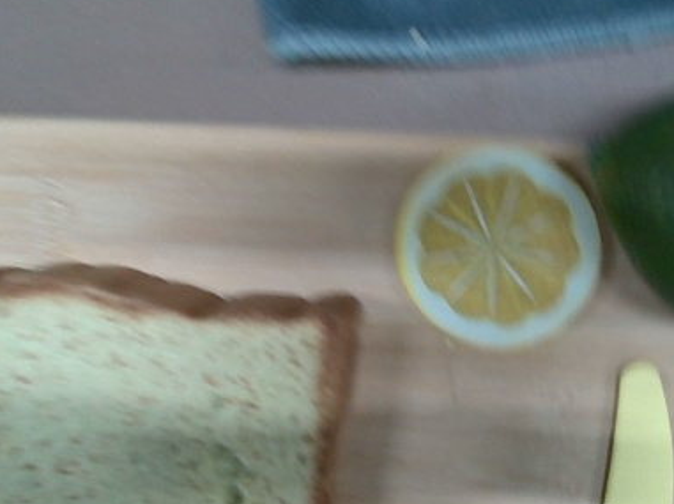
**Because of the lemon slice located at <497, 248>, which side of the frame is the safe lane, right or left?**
Left.

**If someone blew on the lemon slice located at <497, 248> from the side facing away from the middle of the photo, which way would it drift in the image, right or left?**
Left.

